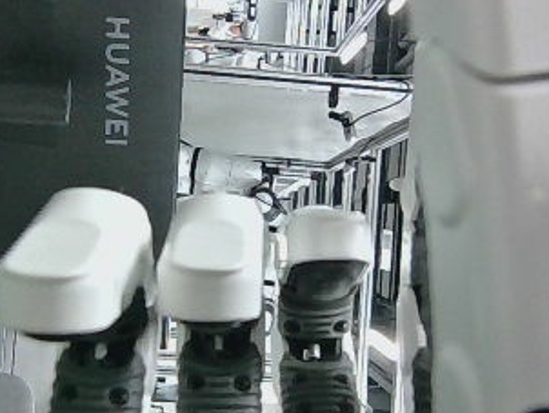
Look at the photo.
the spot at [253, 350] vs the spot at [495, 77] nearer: The spot at [495, 77].
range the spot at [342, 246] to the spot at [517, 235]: 4.5 in.
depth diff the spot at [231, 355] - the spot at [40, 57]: -18.6 in.
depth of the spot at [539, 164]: 3.2 in.
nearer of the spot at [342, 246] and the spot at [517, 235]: The spot at [517, 235].
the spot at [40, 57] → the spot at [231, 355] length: 20.7 in.
